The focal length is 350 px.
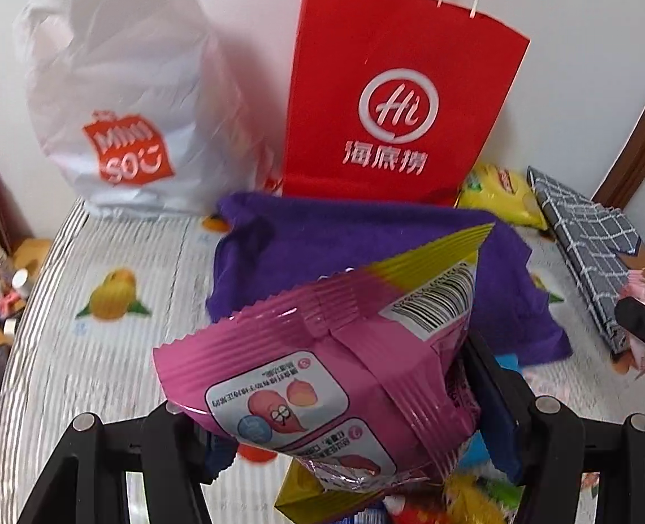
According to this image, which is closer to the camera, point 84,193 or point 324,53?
point 324,53

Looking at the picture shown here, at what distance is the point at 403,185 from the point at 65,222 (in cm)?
43.9

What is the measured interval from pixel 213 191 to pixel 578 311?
19.15 inches

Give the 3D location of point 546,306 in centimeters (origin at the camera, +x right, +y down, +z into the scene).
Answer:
(25.2, 5.4, 33.4)

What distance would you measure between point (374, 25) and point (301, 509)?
1.127 feet

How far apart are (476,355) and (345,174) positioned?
13.15 inches

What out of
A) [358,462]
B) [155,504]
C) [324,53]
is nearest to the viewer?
[155,504]

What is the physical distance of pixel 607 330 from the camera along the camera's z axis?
0.337 m

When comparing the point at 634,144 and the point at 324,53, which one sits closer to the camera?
the point at 324,53

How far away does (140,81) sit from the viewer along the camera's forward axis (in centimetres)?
23.6

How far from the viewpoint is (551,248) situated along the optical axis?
0.456 metres

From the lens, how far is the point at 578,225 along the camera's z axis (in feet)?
1.595

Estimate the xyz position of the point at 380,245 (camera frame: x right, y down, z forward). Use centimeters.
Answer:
(6.8, -2.0, 40.3)

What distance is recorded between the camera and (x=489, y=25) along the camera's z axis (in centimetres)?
24.8

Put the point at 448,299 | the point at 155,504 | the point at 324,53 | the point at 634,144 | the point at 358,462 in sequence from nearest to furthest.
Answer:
1. the point at 155,504
2. the point at 358,462
3. the point at 448,299
4. the point at 324,53
5. the point at 634,144

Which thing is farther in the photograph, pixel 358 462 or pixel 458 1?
pixel 458 1

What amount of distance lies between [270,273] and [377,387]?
29.3cm

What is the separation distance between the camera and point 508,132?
485mm

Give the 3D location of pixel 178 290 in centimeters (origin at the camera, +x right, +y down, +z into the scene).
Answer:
(-14.5, 2.9, 33.1)

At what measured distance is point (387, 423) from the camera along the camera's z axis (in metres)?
0.070

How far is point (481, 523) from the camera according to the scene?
6.79 inches

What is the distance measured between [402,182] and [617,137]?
520mm

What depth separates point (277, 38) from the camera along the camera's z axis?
14.21 inches
